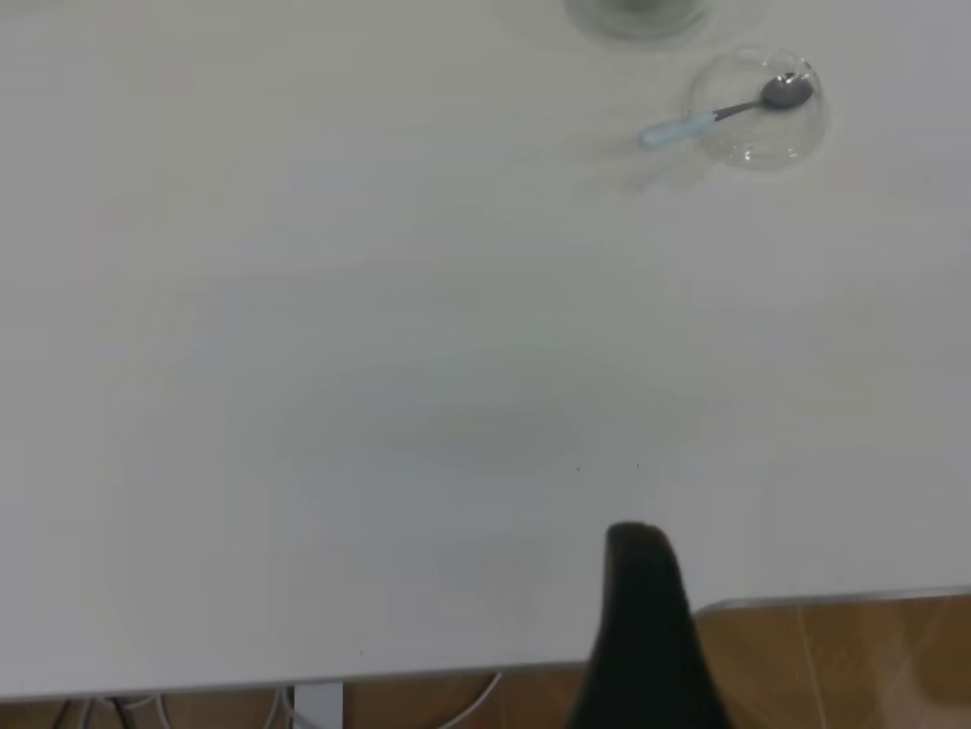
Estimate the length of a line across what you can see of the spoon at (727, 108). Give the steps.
Real size ≈ 11.4 cm
Endpoints: (640, 134), (810, 85)
Apparent size = √((810 − 640)² + (134 − 85)²) = 177 px
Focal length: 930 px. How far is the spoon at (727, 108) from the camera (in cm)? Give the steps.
Distance from the camera = focal length × real size / apparent size = 930 × 11.4 / 177 = 59.9 cm
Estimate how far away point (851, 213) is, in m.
0.556
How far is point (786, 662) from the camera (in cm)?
121.1
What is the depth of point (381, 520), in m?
0.479
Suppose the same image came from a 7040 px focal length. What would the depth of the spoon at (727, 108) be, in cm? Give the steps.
Distance from the camera = focal length × real size / apparent size = 7040 × 11.4 / 177 = 453.4 cm
